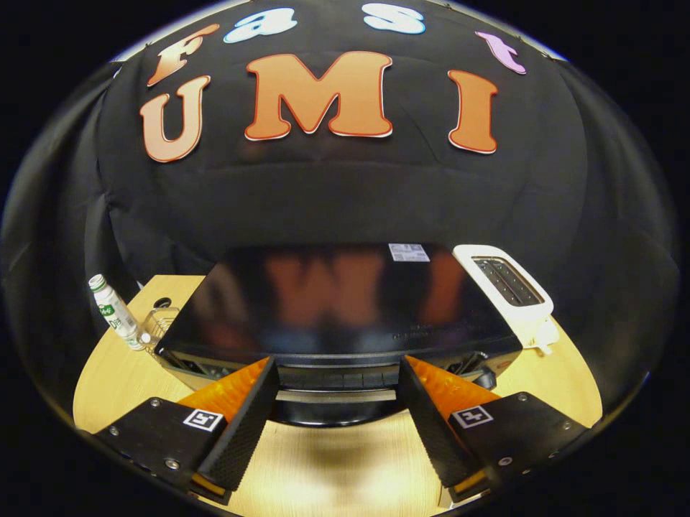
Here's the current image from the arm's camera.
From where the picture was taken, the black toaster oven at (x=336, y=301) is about 201 millimetres away.
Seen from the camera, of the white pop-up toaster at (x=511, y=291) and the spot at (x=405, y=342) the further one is the white pop-up toaster at (x=511, y=291).
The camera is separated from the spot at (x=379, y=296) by 207 millimetres.
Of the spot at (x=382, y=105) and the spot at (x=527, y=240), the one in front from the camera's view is the spot at (x=382, y=105).
